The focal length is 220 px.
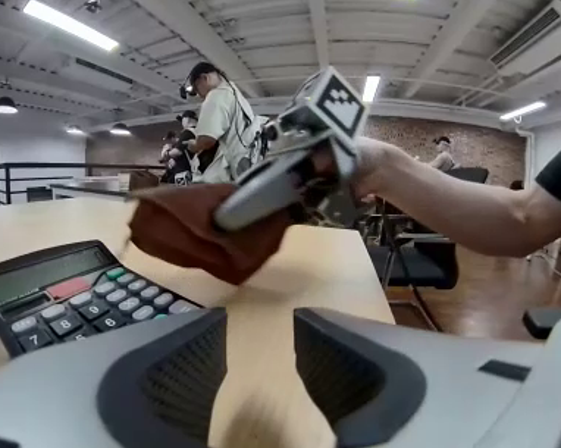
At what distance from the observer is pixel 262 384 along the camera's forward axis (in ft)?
0.397

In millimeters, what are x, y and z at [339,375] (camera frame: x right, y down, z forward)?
(26, 64, 85)

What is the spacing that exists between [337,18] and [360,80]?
1685mm

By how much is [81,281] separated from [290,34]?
370.6 cm

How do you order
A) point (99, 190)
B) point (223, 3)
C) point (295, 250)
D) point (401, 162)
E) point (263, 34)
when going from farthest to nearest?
point (263, 34)
point (223, 3)
point (99, 190)
point (295, 250)
point (401, 162)

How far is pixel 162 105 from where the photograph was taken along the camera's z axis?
13.494 feet

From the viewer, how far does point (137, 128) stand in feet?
13.677

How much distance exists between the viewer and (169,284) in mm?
221

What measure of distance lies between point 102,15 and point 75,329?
3760mm

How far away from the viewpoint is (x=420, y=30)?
208.2 centimetres

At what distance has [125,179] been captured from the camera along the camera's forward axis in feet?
3.540

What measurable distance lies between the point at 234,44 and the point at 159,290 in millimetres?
3974

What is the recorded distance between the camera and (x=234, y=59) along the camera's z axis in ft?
10.251

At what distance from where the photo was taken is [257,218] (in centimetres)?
19.2

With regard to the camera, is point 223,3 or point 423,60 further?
point 423,60

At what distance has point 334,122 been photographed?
185 millimetres

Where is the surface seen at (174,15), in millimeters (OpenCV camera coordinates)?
(-1182, -2404, 1722)

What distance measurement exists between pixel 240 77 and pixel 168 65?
139.0 cm

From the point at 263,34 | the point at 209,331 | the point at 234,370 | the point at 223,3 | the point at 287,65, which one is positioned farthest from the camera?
the point at 287,65

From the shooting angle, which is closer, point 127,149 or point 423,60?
point 423,60

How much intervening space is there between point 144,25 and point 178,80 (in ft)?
5.876

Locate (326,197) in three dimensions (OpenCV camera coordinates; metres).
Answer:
(0.047, -0.027, 0.224)

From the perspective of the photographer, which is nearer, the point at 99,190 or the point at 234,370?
the point at 234,370
